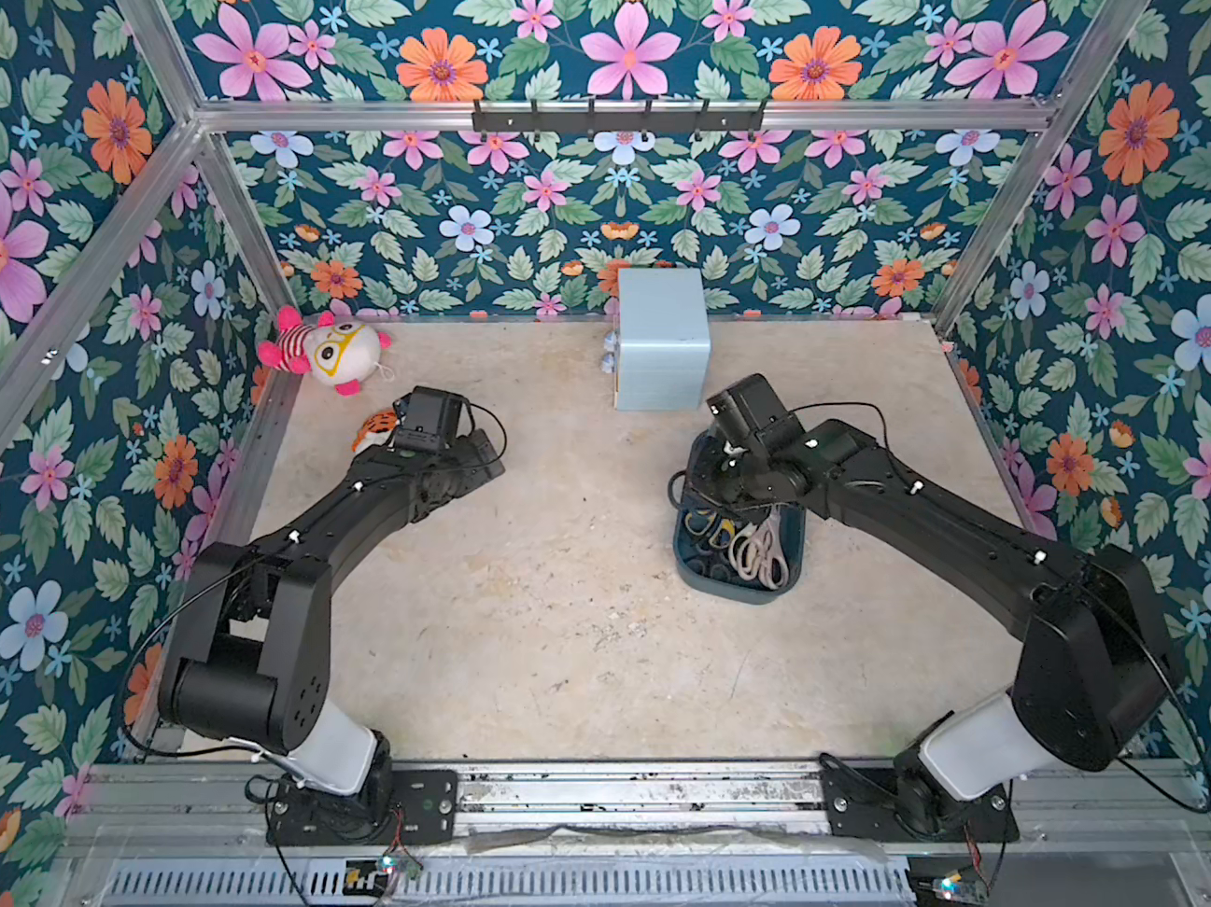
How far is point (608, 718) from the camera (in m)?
0.817
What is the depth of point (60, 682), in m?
0.745
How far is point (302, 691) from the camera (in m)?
0.466
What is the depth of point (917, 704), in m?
0.830
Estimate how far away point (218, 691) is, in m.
0.454
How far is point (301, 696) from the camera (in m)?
0.464
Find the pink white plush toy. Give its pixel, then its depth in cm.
(343, 355), 108.9 cm
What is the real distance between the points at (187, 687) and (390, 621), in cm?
45.3
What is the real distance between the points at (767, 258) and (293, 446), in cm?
83.6
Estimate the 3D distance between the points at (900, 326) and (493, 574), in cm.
84.2
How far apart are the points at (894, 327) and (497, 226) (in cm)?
72.9
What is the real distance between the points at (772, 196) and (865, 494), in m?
0.652
